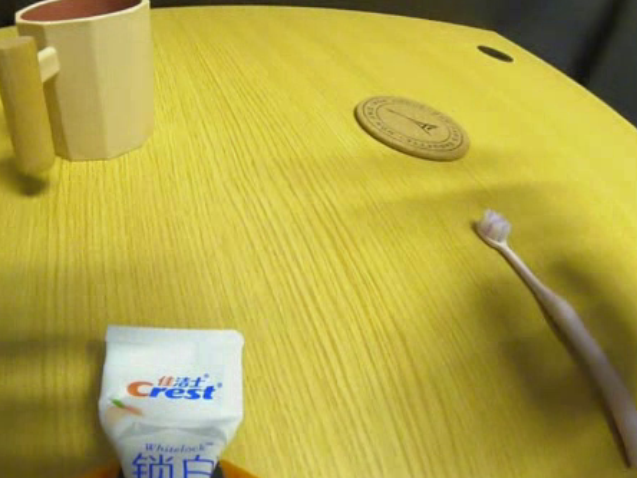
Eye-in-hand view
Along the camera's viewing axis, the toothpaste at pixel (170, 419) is 4.8 in out.
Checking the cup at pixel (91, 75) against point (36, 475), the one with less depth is point (36, 475).
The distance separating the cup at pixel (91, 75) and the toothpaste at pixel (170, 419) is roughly 7.7 in.
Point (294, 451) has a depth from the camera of 6.0 in.
